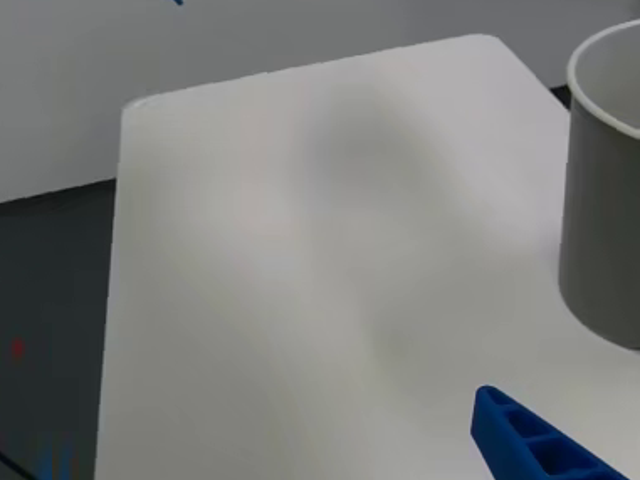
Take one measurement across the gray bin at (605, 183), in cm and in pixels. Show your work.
Actual span ≈ 26.5 cm
Opposite edges: (601, 32), (601, 336)
Apparent span = 336 − 32 = 304 px
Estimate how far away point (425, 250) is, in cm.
70.7
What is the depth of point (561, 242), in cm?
62.3
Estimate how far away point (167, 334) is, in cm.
67.1
